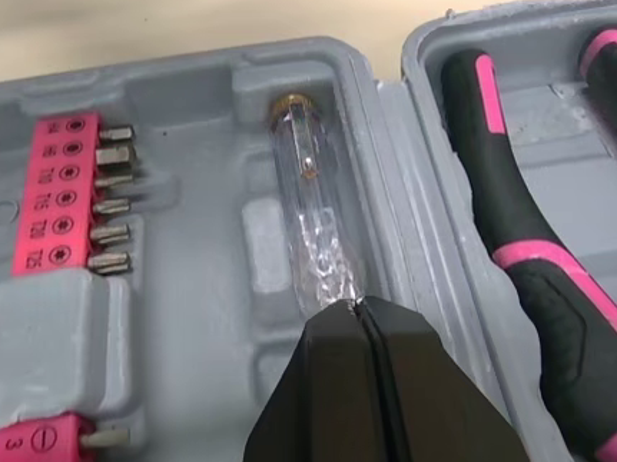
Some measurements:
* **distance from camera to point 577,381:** 10 centimetres
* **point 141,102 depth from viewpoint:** 15 centimetres
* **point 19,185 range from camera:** 15 centimetres
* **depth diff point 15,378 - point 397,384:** 3 centimetres
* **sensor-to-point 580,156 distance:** 14 centimetres
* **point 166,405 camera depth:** 11 centimetres
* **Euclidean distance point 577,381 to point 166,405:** 8 centimetres
